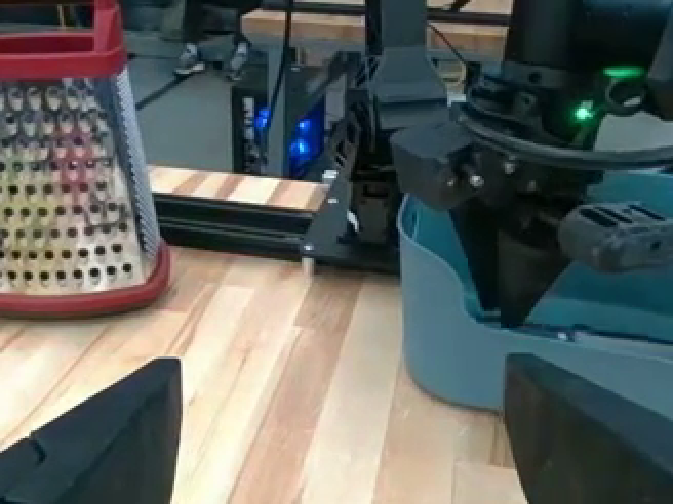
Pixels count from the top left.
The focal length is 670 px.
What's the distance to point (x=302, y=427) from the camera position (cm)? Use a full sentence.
The camera is separated from point (x=302, y=427) by 43.0 centimeters.
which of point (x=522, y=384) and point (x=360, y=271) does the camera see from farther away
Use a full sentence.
Between point (x=522, y=384) and point (x=360, y=271), the object deeper in the scene is point (x=360, y=271).
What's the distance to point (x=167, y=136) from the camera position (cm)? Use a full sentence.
The photo places point (x=167, y=136) at a depth of 321.2 centimeters.
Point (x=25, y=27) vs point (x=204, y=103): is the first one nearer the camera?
Yep
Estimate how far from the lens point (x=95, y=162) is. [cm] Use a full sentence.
In this image, the depth of point (x=95, y=162) is roughly 48.5 centimeters.
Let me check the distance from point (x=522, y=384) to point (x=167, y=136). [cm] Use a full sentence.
The vector from point (x=522, y=384) to point (x=167, y=136) has a length of 327.9 centimeters.
